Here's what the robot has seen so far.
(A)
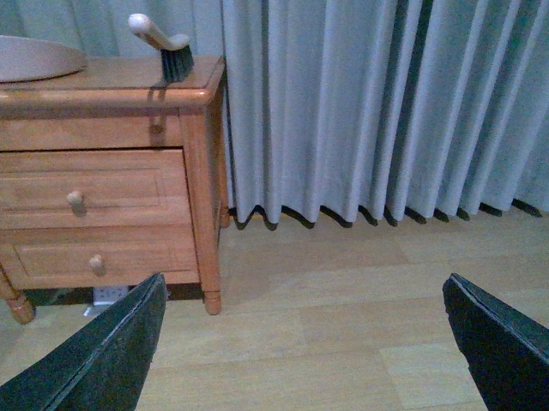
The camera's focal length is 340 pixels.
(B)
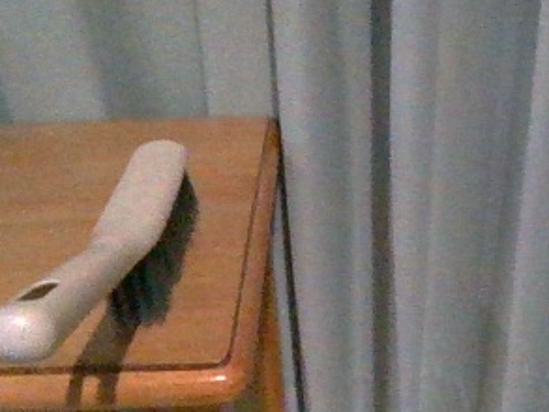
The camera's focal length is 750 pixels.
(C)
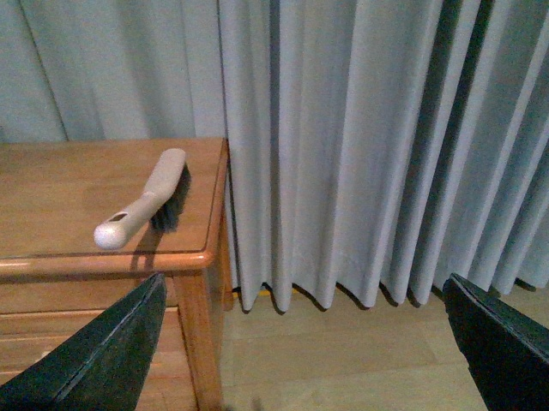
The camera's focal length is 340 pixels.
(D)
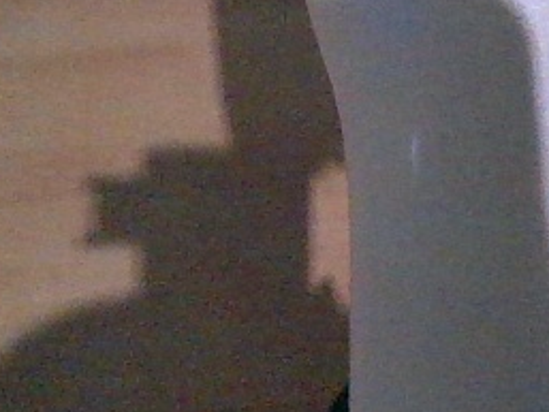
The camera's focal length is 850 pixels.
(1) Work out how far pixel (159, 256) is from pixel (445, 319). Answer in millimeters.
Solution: approx. 216 mm
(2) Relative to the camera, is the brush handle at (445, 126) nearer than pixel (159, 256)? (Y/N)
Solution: Y
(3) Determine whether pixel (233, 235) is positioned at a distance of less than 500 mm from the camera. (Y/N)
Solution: Y
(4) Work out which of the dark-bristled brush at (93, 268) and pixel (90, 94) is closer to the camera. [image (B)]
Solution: the dark-bristled brush at (93, 268)
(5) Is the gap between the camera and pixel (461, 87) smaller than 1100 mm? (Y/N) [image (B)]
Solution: Y
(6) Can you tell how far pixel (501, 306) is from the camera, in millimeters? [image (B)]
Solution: approx. 834 mm
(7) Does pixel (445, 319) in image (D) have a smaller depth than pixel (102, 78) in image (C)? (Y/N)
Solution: Y
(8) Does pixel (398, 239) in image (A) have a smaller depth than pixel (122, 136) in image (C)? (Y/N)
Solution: N
